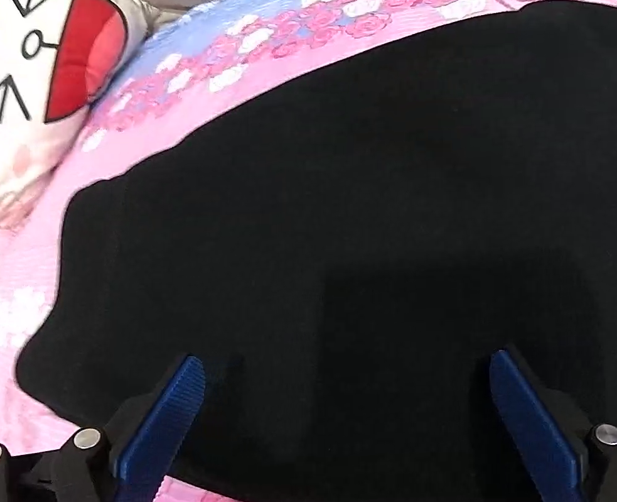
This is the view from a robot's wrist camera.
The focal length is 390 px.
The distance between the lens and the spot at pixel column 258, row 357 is 135 mm.
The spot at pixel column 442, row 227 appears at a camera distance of 126 mm.
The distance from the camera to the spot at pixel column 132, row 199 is 208 mm.
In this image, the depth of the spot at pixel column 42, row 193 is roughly 409 mm.
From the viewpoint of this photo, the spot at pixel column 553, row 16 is 143 mm away.
